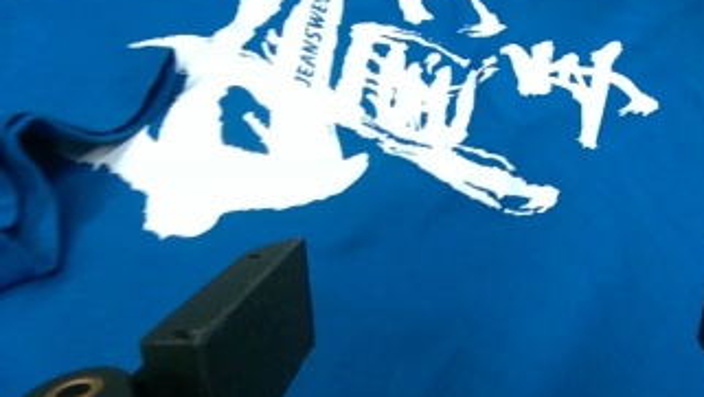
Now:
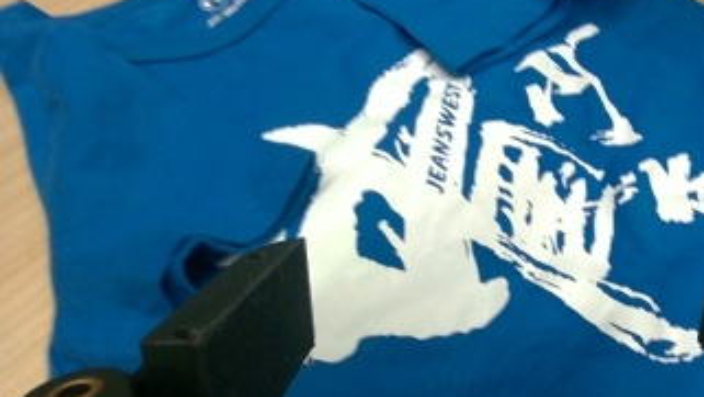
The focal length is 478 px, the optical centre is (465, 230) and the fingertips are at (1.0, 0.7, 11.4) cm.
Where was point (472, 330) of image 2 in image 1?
[329, 197]
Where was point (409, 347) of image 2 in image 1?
[267, 218]
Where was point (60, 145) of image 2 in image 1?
out of view
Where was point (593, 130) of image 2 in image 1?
[460, 25]
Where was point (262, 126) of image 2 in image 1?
[128, 37]
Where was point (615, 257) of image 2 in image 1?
[472, 126]
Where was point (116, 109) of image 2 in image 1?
out of view
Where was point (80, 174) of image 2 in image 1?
out of view
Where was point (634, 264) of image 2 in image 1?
[490, 130]
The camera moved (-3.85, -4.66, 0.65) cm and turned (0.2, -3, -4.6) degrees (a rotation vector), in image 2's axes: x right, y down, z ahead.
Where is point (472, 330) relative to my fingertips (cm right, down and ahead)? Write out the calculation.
In image 1: (329, 197)
Lens distortion: small
Corrected for the turn = (329, 197) rotated by (-0.2, 3, 4.6) degrees = (359, 189)
Parallax in y = 189 - 330 = -141 px
Pixels from centre = 189 - 230 = -41 px
Depth = (focal length * move down - pixels from centre * move ahead) / parallax = (478 * (-4.66) - (-41) * 0.65) / (-141) = (-2227.48 - (-26.65)) / (-141) = -2200.83 / (-141) = 15.6 cm
Right of the camera = (x - centre x) * depth / focal length = (472 - 465) * 15.6 / 478 = 0.2 cm
Down from the camera = (y - centre y) * depth / focal length = (330 - 230) * 15.6 / 478 = 3.3 cm
From the fingertips = (right, down, depth) - fingertips = (0.2, 3.3, 15.6) - (1.0, 0.7, 11.4) = (-0.8, 2.6, 4.2) cm
Is that point where the fingertips would close? no
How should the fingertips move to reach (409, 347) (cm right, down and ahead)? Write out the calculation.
In image 1: (267, 218)
Lens distortion: small
Corrected for the turn = (267, 218) rotated by (-0.2, 3, 4.6) degrees = (297, 205)
Parallax in y = 205 - 347 = -142 px
Pixels from centre = 205 - 230 = -25 px
Depth = (focal length * move down - pixels from centre * move ahead) / parallax = (478 * (-4.66) - (-25) * 0.65) / (-142) = (-2227.48 - (-16.25)) / (-142) = -2211.23 / (-142) = 15.6 cm
Right of the camera = (x - centre x) * depth / focal length = (409 - 465) * 15.6 / 478 = -1.8 cm
Down from the camera = (y - centre y) * depth / focal length = (347 - 230) * 15.6 / 478 = 3.8 cm
From the fingertips = (right, down, depth) - fingertips = (-1.8, 3.8, 15.6) - (1.0, 0.7, 11.4) = (-2.8, 3.1, 4.2) cm
Is that point where the fingertips would close? no
